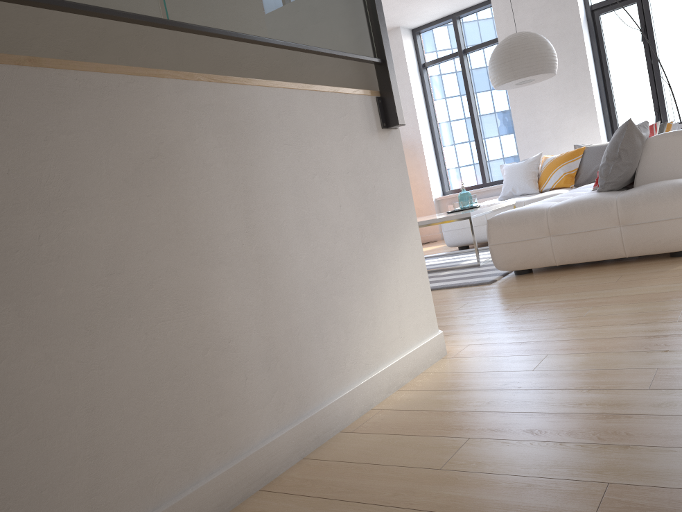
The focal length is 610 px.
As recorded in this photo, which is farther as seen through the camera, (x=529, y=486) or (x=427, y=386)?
(x=427, y=386)

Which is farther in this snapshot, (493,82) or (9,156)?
(493,82)

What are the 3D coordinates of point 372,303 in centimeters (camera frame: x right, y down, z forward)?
(11, 16, 209)

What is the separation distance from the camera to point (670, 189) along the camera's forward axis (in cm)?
345

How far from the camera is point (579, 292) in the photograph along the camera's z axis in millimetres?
3125

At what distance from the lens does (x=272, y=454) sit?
1.59 metres

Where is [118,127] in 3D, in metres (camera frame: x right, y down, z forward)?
(-0.49, -0.28, 1.35)

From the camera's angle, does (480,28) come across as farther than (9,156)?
Yes

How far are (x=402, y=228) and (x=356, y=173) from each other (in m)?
0.33

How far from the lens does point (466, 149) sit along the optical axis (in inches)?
343

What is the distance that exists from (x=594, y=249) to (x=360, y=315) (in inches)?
89.2

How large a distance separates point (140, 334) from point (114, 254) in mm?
179

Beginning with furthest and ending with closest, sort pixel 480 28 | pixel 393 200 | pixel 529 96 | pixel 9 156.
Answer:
1. pixel 480 28
2. pixel 529 96
3. pixel 393 200
4. pixel 9 156

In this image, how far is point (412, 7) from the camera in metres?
7.74

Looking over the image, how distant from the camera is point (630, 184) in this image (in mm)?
4430

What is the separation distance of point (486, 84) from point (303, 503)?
7860mm

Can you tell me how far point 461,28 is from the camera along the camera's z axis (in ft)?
27.8

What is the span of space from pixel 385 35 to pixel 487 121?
6.55 m

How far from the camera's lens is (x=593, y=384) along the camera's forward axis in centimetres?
179

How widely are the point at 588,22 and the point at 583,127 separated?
4.25 ft

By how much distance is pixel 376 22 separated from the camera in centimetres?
226

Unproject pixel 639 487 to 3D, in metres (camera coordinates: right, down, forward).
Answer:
(0.58, 0.45, 1.18)

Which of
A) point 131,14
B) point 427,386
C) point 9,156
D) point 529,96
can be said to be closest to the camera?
point 9,156
